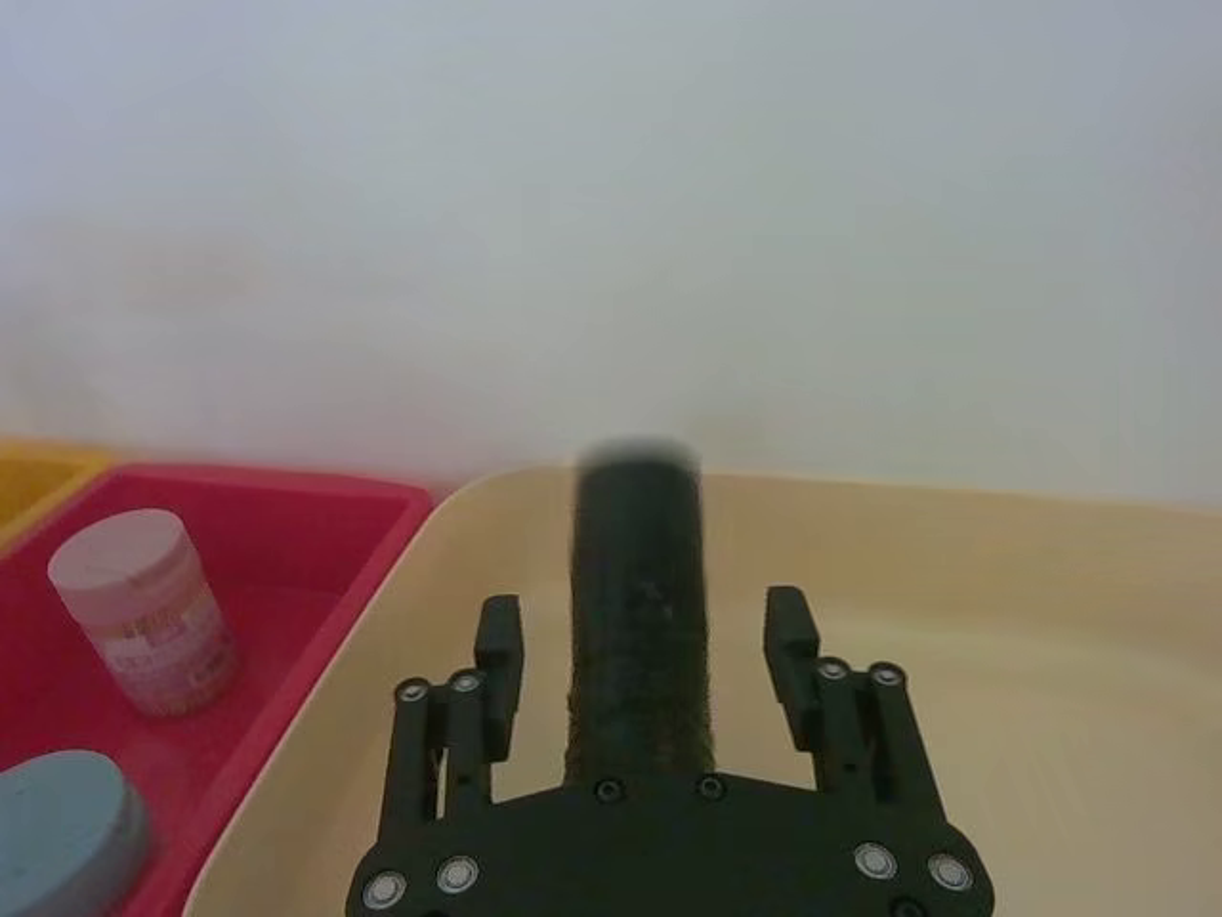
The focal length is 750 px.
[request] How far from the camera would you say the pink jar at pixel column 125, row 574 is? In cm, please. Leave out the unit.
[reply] 28.8
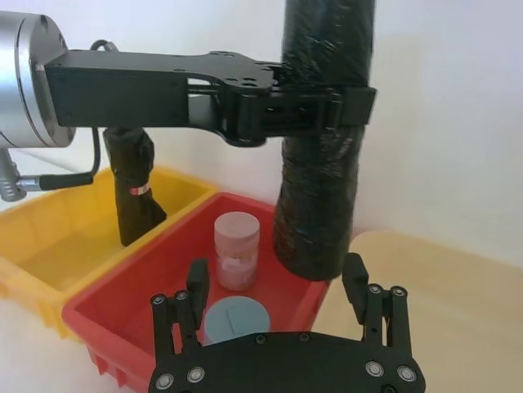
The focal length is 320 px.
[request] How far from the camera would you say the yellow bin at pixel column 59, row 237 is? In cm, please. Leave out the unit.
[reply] 42.2
